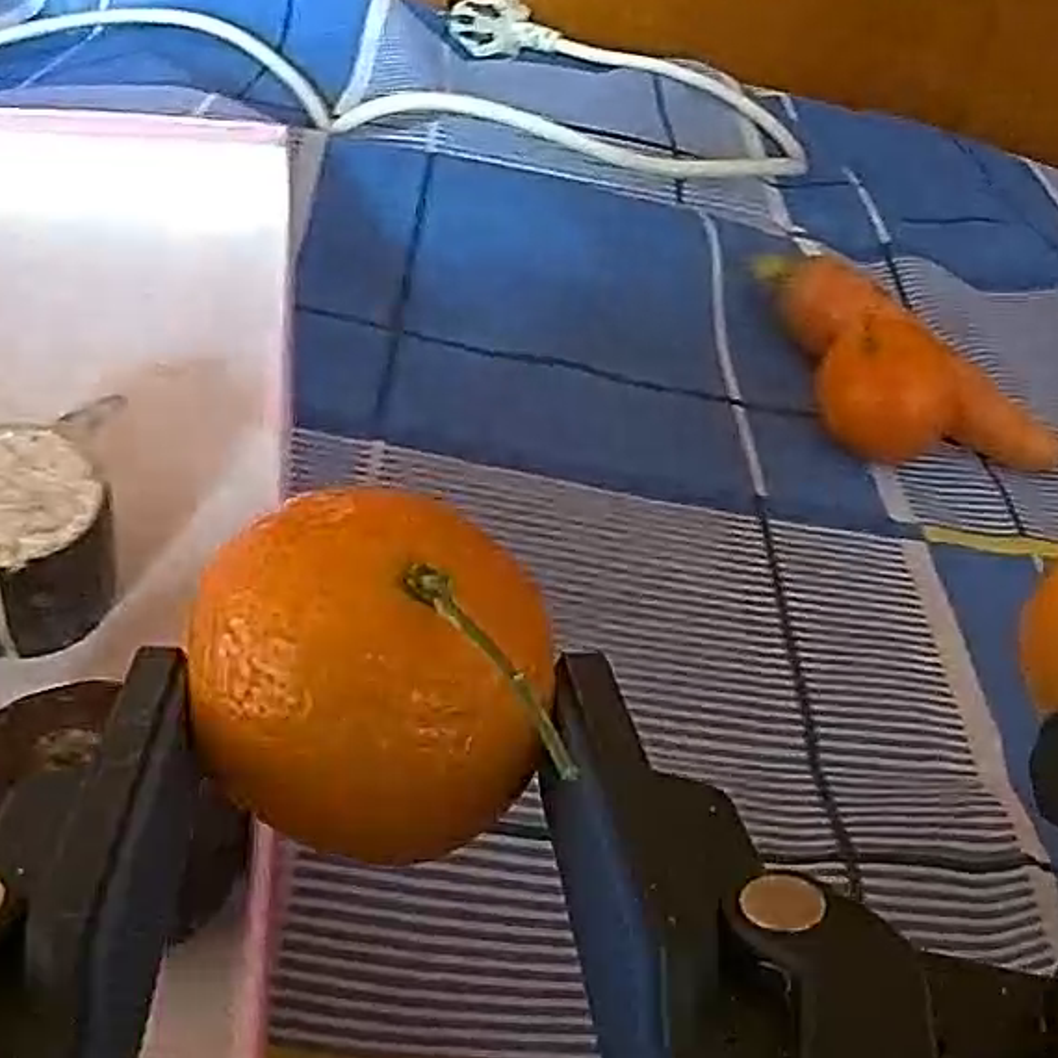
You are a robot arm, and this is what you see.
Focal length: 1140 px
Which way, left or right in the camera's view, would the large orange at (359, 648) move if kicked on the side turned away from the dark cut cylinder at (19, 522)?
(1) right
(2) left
2

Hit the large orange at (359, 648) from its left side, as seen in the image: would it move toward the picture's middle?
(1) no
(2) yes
2

